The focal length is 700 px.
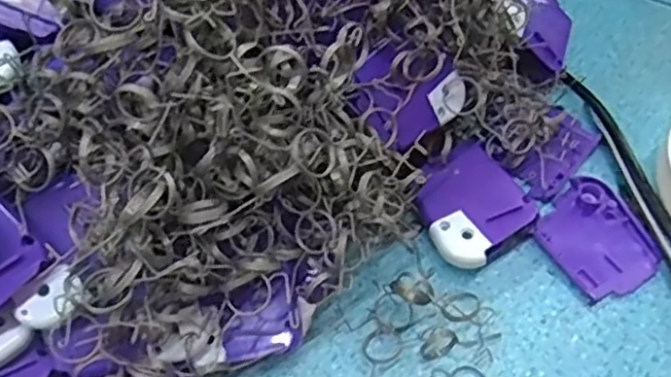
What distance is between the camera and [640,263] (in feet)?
1.122

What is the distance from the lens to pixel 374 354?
314mm

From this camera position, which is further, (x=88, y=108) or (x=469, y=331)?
(x=469, y=331)

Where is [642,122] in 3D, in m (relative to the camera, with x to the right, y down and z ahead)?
(0.175, -0.037, 0.397)

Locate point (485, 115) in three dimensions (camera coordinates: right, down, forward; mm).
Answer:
(78, -38, 361)

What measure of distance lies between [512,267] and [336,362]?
0.332 ft

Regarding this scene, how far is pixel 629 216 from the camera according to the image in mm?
355

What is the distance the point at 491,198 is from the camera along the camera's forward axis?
13.55 inches

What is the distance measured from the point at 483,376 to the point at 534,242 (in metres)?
0.076

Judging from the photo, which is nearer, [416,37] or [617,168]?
[416,37]

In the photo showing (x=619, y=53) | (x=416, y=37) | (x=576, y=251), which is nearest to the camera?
(x=416, y=37)

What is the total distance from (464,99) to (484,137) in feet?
0.097

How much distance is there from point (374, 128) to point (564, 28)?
0.566ft

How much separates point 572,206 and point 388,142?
0.381 ft

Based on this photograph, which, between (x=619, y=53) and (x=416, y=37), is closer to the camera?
(x=416, y=37)

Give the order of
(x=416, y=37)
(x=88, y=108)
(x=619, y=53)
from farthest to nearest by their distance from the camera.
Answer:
(x=619, y=53) → (x=416, y=37) → (x=88, y=108)

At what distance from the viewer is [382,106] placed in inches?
11.99

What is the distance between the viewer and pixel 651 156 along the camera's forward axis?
381 mm

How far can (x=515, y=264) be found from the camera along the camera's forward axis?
1.137 feet

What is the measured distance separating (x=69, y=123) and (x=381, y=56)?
0.137 metres

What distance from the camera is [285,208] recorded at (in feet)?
0.959

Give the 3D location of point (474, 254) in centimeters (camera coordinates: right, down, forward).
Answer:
(6.5, 3.1, 32.8)

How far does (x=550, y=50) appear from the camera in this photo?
393 mm
